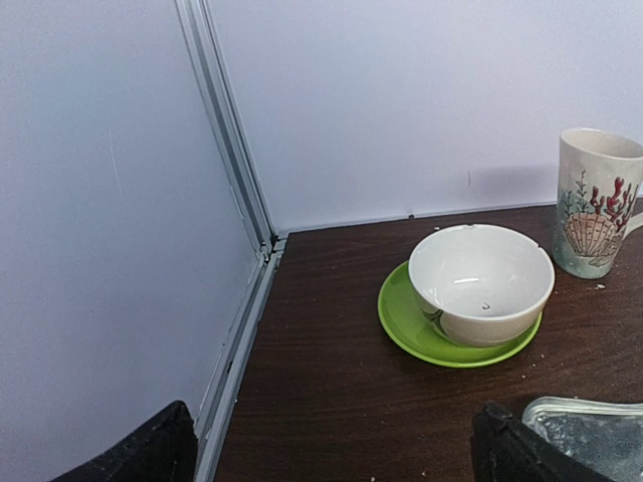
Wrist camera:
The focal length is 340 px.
tip-to-shell-patterned mug at (601,163) offset (m; positive means right and up and forward)	[0.23, 0.07, 0.17]
remaining TCP advance to the white bowl at (480,276) (m)	0.19
the green saucer at (405,323) camera range (m)	0.28
sideways alignment to the green saucer at (405,323) (m; count right as positive)	0.06
the white bowl at (480,276) L/R of the fingertips	right
